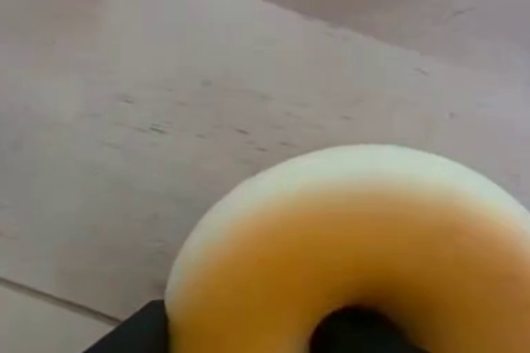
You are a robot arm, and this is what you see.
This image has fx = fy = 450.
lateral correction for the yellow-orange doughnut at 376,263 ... right
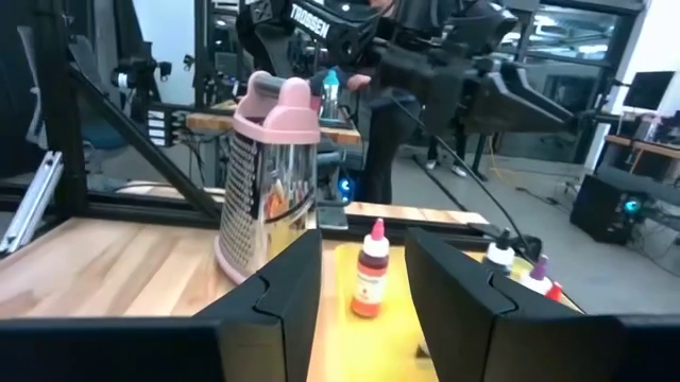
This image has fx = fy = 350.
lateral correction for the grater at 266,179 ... left
